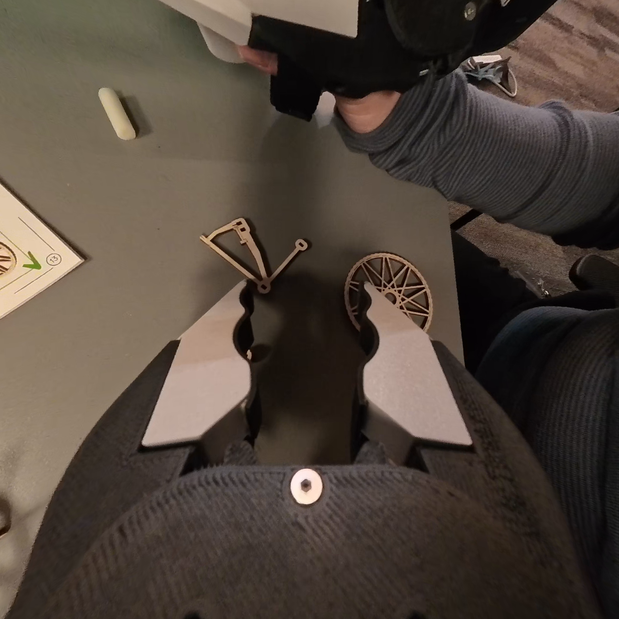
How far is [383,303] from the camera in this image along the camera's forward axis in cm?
11.2

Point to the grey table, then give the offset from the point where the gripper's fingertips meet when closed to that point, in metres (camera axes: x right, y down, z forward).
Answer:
[134,174], offset (-0.101, -0.063, -0.002)

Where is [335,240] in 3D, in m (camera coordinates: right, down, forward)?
(0.018, -0.047, 0.176)

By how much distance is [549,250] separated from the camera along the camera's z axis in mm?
1321

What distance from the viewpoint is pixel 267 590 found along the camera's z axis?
1.52 inches

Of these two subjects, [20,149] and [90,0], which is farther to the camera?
[90,0]

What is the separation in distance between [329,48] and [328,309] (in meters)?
0.12

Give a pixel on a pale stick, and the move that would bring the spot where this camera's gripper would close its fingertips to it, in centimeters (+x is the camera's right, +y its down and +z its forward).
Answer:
(117,113), offset (-10.9, -9.6, -0.5)

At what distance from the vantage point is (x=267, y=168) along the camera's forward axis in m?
0.17

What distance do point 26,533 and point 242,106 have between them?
25.3cm

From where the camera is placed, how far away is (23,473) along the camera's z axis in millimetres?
109

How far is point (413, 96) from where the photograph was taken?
156 millimetres

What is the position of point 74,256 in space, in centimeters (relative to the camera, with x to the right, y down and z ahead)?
(-11.8, -2.6, 13.0)

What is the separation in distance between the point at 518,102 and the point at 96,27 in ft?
7.29

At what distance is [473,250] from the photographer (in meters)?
0.36

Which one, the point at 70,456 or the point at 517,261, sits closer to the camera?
the point at 70,456

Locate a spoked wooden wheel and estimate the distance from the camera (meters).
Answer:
(410, 288), 0.180 meters

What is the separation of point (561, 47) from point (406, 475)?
316.6 centimetres

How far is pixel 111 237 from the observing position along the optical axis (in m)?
0.14

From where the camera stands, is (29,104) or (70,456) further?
(29,104)
